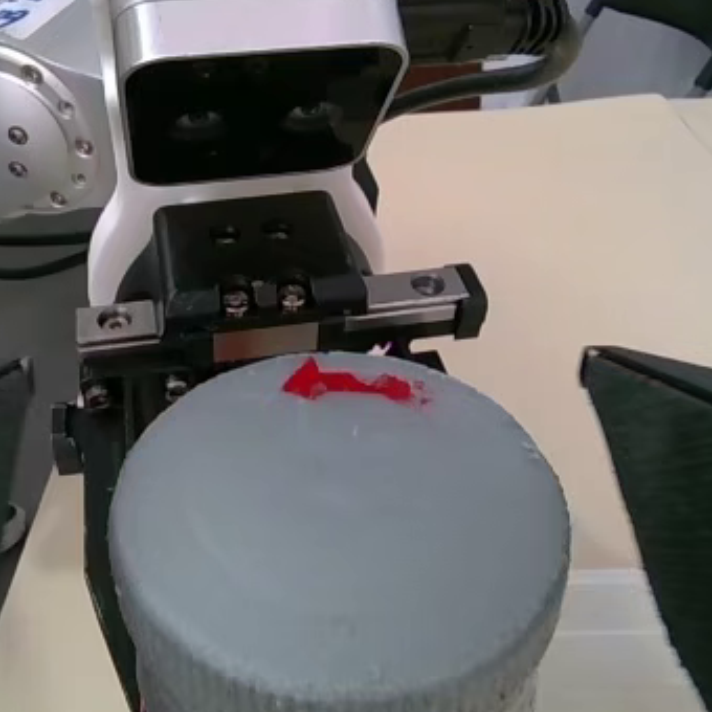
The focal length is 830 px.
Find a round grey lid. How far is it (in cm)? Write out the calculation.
Pixel: (340, 532)
Edges: (112, 553), (568, 553)
Span in pixels = 568 - 112 = 456 px
Actual span ≈ 4.6 cm
Depth = focal length * actual span / span in pixels = 830 * 4.6 / 456 = 8.4 cm
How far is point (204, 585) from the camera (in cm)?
7.7
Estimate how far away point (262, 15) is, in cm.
11.2
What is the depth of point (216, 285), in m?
0.15
